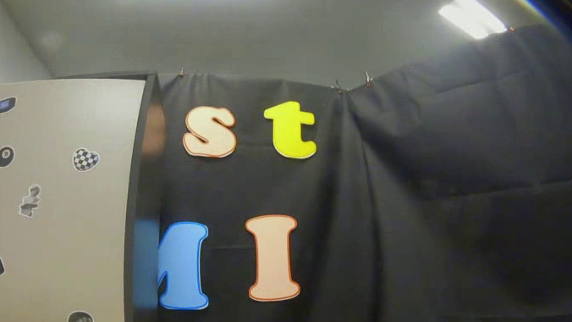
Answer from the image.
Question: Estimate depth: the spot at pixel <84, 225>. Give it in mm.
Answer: 297 mm

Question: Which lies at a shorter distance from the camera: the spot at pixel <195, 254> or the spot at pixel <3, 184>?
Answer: The spot at pixel <3, 184>

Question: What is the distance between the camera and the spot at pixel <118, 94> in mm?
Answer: 388 mm

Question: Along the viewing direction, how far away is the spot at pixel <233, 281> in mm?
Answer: 683 mm

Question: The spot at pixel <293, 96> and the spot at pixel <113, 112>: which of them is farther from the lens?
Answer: The spot at pixel <293, 96>

